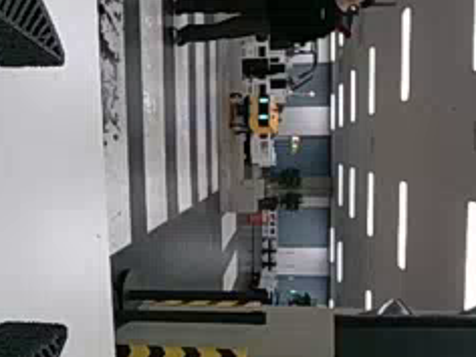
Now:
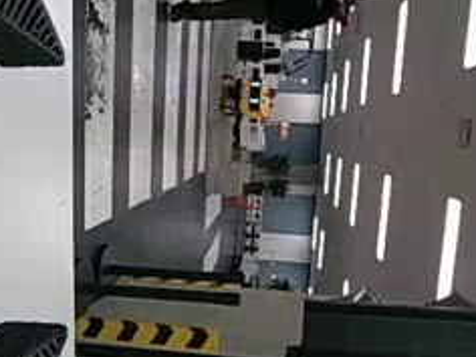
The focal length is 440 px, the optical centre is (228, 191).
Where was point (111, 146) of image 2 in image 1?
[127, 171]
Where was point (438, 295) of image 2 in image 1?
[467, 302]
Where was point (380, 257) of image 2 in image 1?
[401, 265]
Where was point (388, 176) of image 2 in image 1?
[403, 184]
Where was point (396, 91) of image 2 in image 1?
[404, 98]
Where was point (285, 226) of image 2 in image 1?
[301, 240]
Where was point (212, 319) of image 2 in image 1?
[239, 340]
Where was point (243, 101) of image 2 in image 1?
[251, 118]
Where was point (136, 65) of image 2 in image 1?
[146, 90]
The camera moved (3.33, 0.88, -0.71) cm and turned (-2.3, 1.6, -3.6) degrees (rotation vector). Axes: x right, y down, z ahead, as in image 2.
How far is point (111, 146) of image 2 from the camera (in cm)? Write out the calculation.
Match in image 1: (127, 171)
Lens distortion: small
Without the rotation = (127, 171) rotated by (2.3, -1.6, 3.6) degrees = (116, 146)
Parallax in x = 116 - 111 = 5 px, too small to triangulate
Depth by eye ≈ 276.6 cm
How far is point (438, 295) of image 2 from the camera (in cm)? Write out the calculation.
Match in image 1: (467, 302)
Lens distortion: small
Without the rotation = (467, 302) rotated by (2.3, -1.6, 3.6) degrees = (442, 296)
Parallax in x = 442 - 438 = 4 px, too small to triangulate
Depth by eye ≈ 409.3 cm
